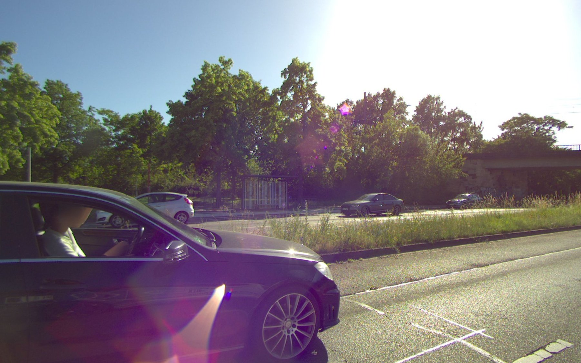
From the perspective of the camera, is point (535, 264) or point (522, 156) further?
point (522, 156)

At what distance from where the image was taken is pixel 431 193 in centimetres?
3638

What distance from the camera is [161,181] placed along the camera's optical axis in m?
45.9

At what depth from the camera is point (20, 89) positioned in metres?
19.4

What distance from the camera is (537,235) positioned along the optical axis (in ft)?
32.6

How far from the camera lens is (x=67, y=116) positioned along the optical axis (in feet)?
150

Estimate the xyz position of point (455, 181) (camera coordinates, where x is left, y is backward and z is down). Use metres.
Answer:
(-22.02, -41.81, 0.06)

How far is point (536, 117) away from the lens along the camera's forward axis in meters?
60.3

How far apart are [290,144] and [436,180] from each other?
63.4 feet

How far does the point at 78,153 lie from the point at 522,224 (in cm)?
5158

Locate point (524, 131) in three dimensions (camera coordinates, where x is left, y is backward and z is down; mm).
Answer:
(-44629, -59729, -9264)

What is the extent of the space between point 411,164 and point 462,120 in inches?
1063

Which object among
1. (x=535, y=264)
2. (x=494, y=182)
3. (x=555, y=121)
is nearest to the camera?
(x=535, y=264)

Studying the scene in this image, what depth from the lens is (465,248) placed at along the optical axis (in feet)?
24.7

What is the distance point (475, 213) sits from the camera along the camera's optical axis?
1129 centimetres

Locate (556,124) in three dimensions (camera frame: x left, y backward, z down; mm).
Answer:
(-49293, -58018, -10160)

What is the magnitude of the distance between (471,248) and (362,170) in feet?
94.5

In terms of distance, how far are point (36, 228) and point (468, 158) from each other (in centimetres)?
4643

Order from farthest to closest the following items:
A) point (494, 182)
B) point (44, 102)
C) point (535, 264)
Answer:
point (494, 182)
point (44, 102)
point (535, 264)

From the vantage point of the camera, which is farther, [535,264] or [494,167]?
[494,167]

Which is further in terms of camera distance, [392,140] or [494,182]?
[494,182]

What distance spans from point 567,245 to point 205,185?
39.3 metres

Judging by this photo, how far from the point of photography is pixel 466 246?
7.92 metres
